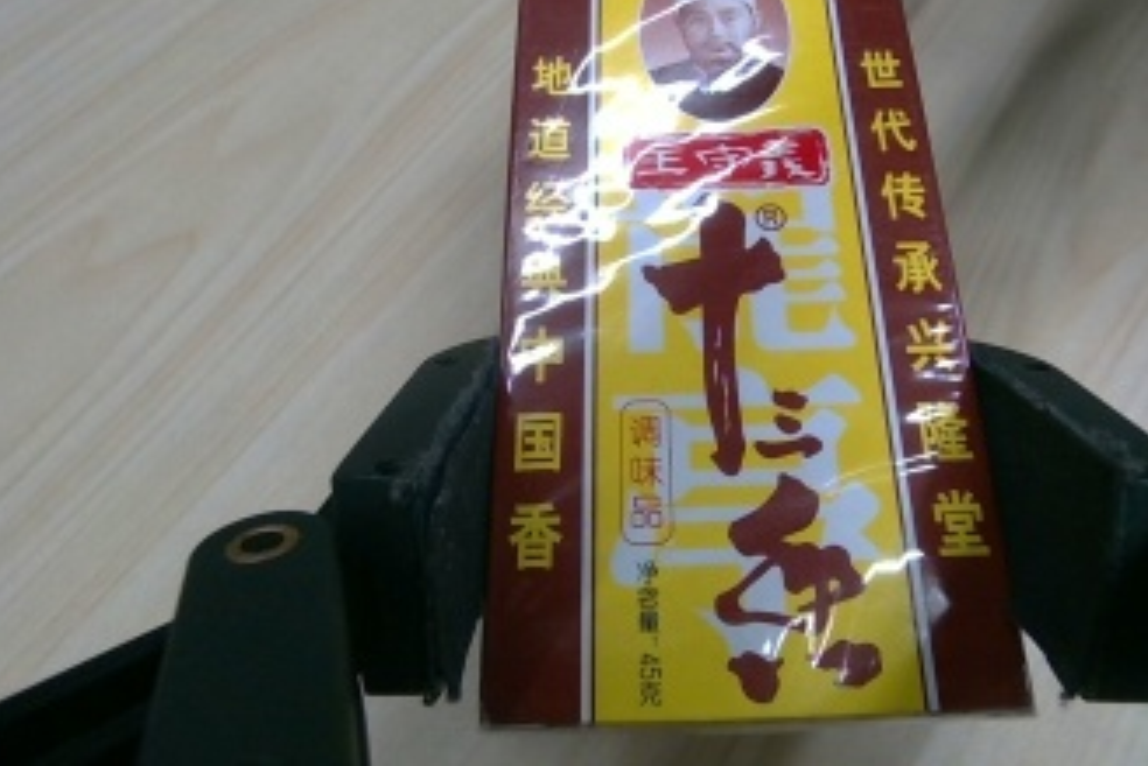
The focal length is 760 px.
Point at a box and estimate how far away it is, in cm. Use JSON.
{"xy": [750, 550], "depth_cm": 7.5}
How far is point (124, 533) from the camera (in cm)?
13.9
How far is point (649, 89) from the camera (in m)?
0.095
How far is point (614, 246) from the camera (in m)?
0.087
